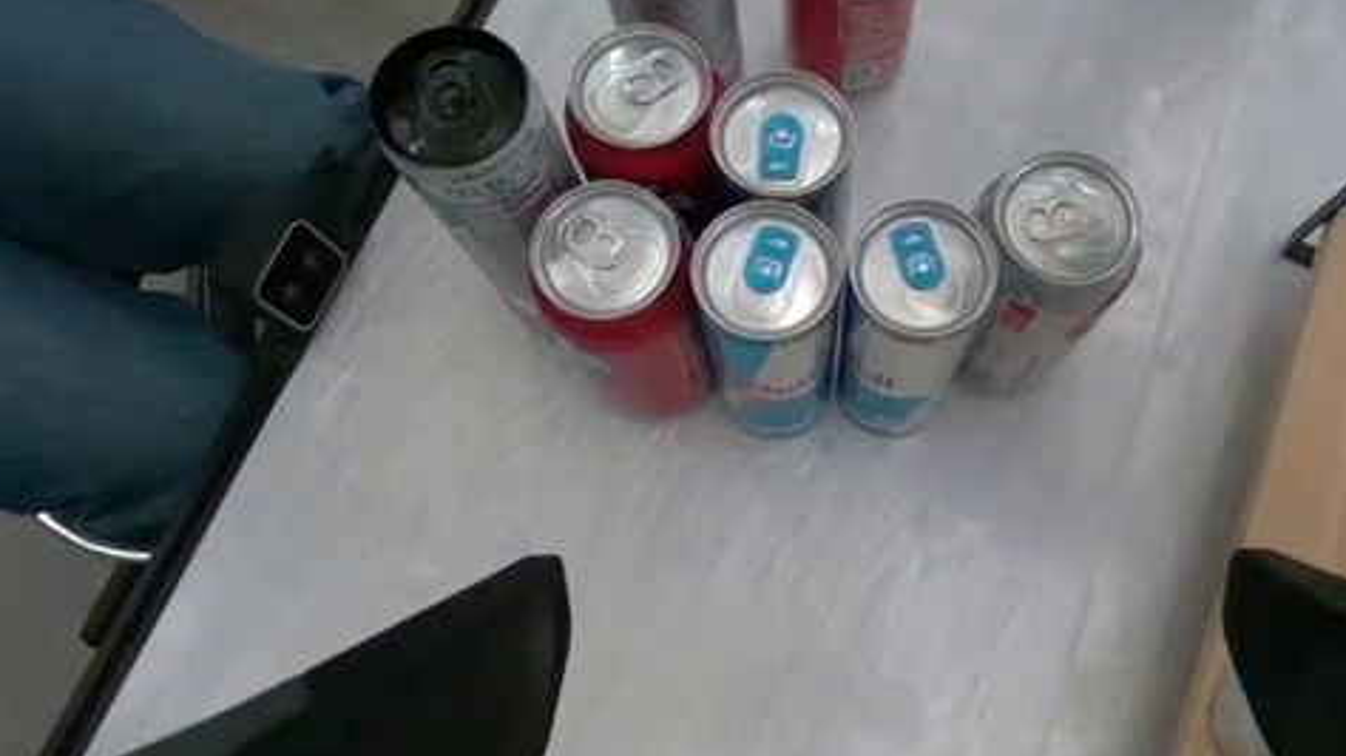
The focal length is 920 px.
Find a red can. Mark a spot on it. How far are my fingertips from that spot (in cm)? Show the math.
Where the fingertips would meet: at (894, 612), depth ≈ 10.9 cm
Red can: at (609, 271), depth ≈ 33.0 cm
Ahead = object depth - fingertip depth = 33.0 - 10.9 = 22.1 cm
Right of the fingertips ≈ -8.1 cm
Down from the fingertips ≈ -8.5 cm
Straight-line distance = √(ahead² + right² + down²) = √(22.1² + (-8.1)² + (-8.5)²) = 25.0 cm
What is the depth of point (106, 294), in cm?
60.6
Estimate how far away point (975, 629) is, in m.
0.421
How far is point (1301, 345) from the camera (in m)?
0.404
